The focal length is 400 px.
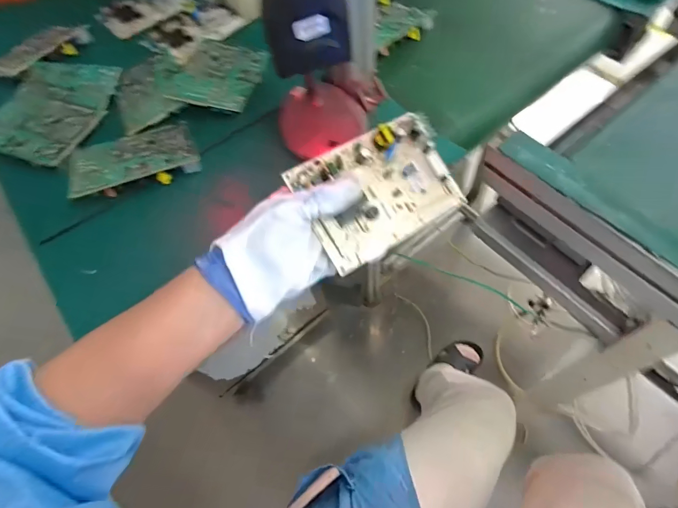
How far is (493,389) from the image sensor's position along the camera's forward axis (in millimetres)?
643

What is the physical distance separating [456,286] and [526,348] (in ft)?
0.848

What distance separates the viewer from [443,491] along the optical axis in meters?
0.512

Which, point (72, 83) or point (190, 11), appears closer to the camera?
point (72, 83)

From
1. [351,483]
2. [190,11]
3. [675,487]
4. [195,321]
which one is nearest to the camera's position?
[195,321]

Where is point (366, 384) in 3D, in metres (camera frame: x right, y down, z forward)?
(0.078, 0.363, 1.112)

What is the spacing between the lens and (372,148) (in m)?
0.360

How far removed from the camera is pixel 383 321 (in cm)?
113.8

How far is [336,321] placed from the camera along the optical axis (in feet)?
3.755

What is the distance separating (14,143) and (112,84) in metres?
0.140

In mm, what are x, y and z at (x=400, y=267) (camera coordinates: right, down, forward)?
(174, 39, 1119)

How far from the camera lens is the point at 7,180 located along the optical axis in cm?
48.1

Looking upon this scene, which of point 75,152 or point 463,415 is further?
point 463,415

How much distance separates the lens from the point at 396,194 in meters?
0.358

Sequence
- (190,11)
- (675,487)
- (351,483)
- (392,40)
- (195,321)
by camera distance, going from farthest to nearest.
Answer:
(675,487), (190,11), (392,40), (351,483), (195,321)

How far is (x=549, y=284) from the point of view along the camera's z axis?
51.0cm

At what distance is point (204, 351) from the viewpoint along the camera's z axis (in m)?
0.311

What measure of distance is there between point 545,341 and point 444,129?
2.565 feet

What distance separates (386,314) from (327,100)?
74.4cm

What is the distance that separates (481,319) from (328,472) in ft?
2.597

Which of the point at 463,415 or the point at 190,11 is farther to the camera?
the point at 190,11

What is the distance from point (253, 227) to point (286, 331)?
758 millimetres

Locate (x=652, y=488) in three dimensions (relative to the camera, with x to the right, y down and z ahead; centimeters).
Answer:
(75.8, 56.7, 91.9)
